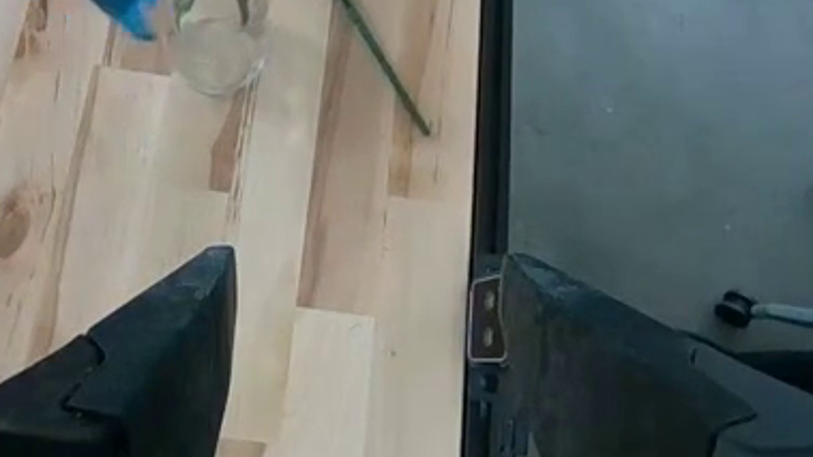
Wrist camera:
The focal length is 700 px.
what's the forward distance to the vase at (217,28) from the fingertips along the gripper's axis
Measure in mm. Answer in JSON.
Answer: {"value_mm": 319}
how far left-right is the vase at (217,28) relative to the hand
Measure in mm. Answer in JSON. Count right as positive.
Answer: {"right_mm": -70}
